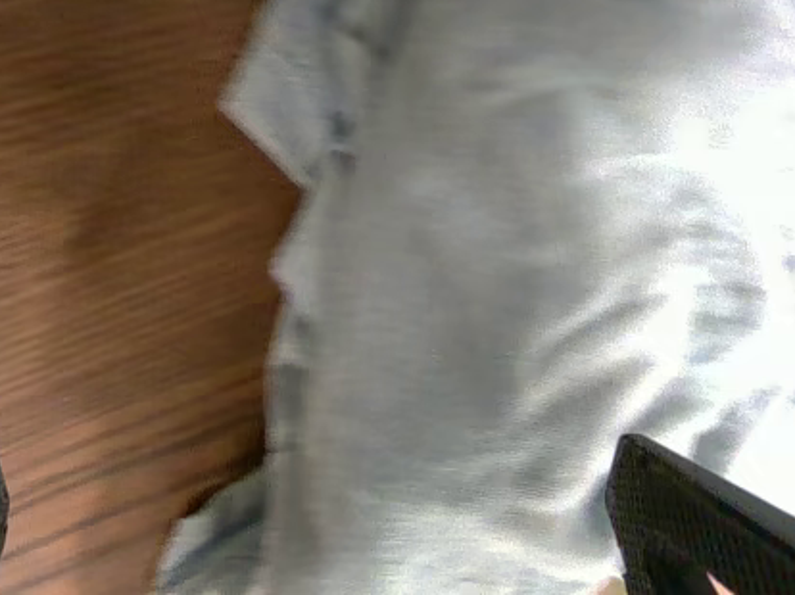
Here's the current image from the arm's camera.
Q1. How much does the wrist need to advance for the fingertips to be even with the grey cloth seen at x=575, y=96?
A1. 6.9 cm

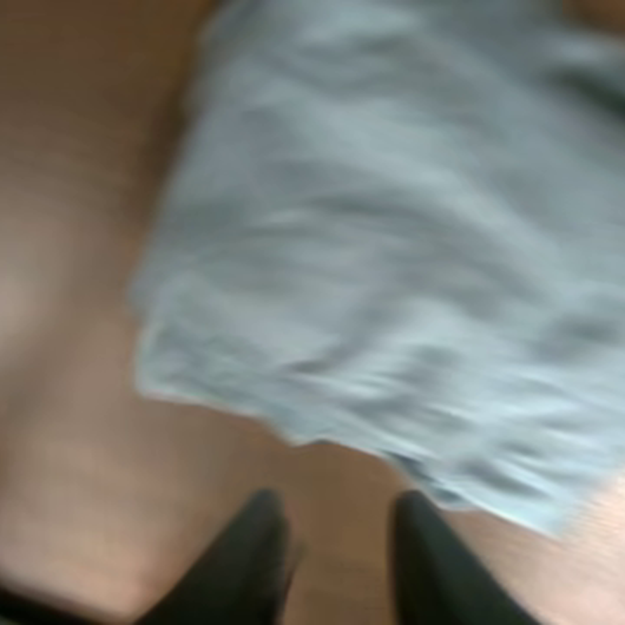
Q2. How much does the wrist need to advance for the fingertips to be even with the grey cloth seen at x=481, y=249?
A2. 15.2 cm

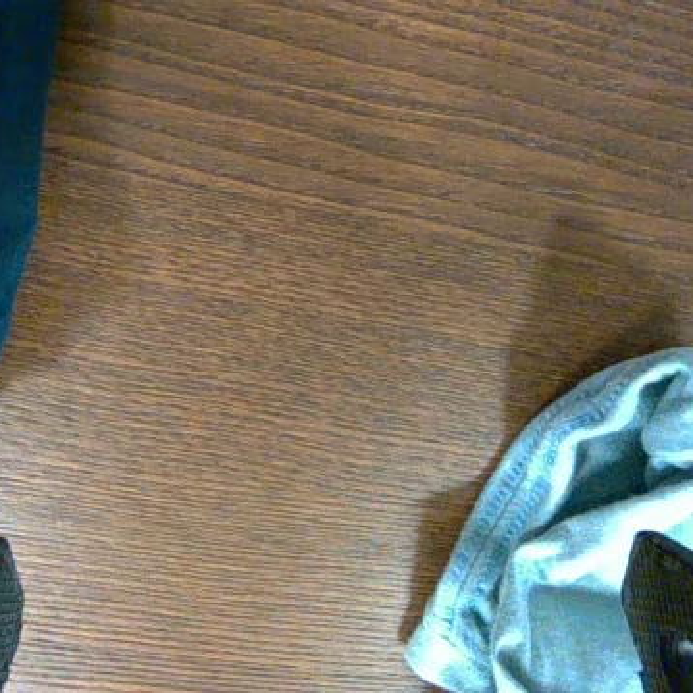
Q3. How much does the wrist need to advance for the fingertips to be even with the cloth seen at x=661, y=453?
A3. 5.1 cm

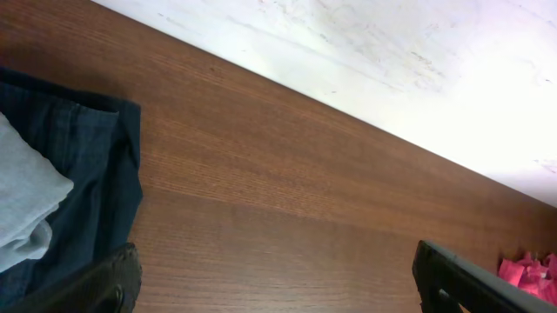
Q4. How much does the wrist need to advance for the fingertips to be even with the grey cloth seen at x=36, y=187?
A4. 6.5 cm

